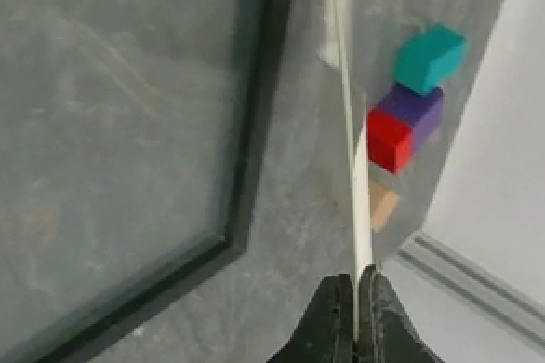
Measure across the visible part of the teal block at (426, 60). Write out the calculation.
Physical size ≈ 5.2 cm
Edge pixels: (402, 85), (454, 32)
Apparent size = √((454 − 402)² + (85 − 32)²) = 74 px
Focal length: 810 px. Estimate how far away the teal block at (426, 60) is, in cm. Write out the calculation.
Distance from the camera = focal length × physical size ÷ apparent size = 810 × 5.2 ÷ 74 = 56.9 cm
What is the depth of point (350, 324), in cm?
11.3
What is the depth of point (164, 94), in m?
0.342
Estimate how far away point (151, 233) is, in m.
0.391
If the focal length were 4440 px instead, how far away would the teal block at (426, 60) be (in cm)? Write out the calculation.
Distance from the camera = focal length × physical size ÷ apparent size = 4440 × 5.2 ÷ 74 = 312.0 cm
